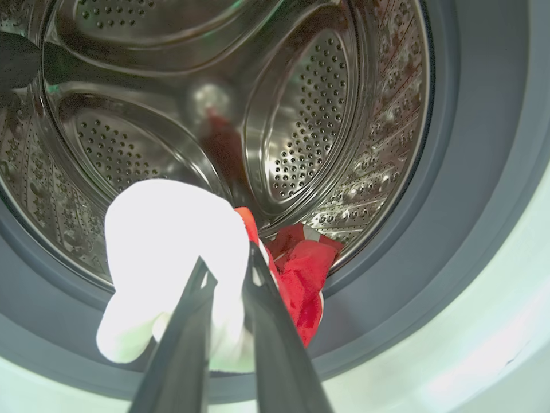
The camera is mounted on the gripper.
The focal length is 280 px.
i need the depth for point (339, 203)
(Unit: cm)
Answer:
44.5 cm.
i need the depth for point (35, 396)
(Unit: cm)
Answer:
14.3 cm.
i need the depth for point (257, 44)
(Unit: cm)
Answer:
36.2 cm.
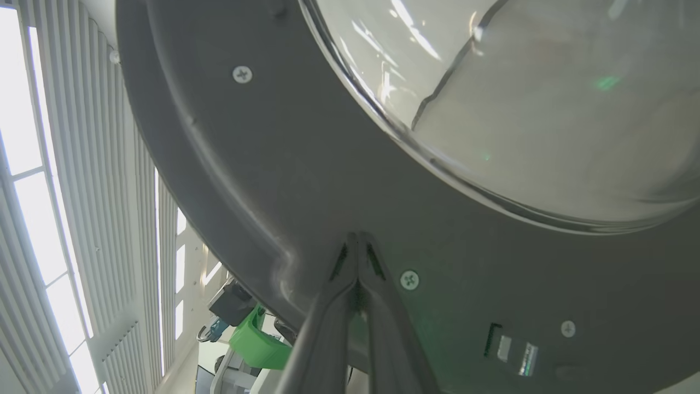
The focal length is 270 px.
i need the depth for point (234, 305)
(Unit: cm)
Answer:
23.2 cm.
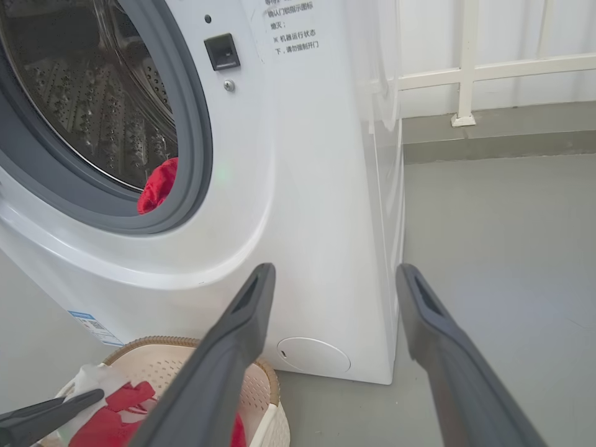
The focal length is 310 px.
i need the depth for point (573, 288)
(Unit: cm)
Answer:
45.6 cm.
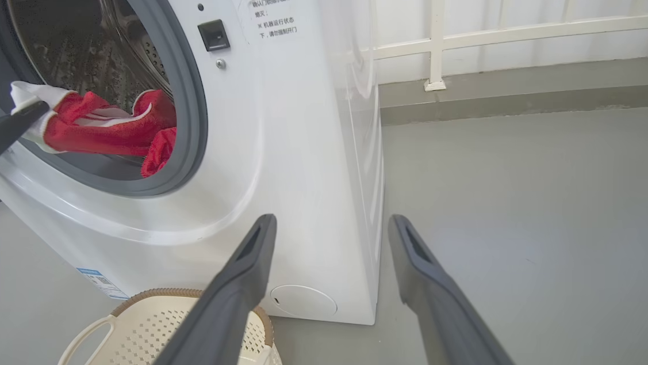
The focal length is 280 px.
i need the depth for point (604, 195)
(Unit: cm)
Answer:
55.4 cm.
